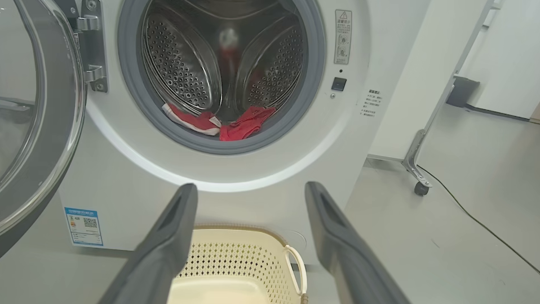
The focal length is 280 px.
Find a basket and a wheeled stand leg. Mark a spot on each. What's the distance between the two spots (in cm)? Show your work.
Basket: pixel (237, 298), depth ≈ 54.8 cm
Wheeled stand leg: pixel (424, 185), depth ≈ 103.3 cm
Difference across the image ≈ 71.5 cm
Depth difference = 103.3 - 54.8 = 48.5 cm
Total distance = √(difference across the image² + depth difference²) = √(71.5² + 48.5²) = 86.4 cm
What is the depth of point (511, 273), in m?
0.757
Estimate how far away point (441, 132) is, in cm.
179.2
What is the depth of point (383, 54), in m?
0.405
